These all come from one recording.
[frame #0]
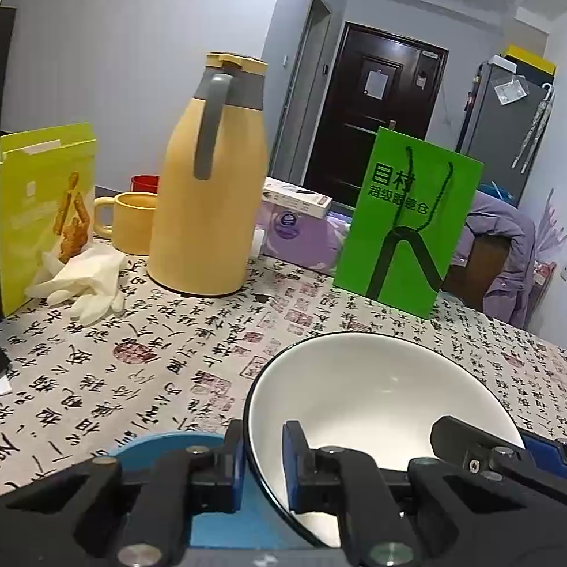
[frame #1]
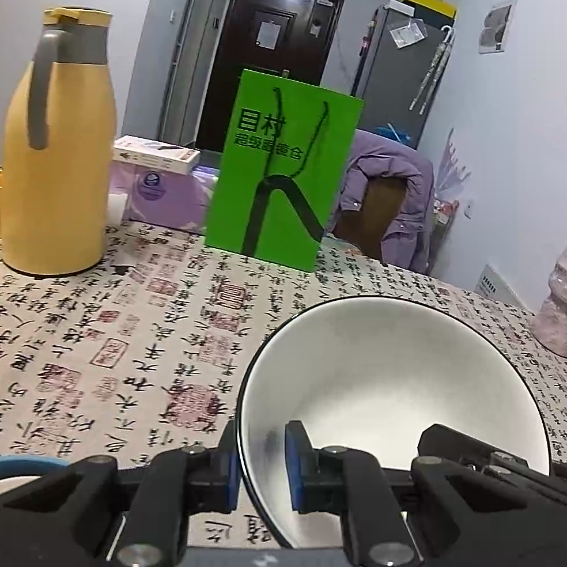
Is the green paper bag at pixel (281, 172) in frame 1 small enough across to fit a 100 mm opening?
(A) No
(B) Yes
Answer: (A) No
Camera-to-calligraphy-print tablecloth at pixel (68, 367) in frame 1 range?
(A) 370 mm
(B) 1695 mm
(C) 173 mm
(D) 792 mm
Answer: (A) 370 mm
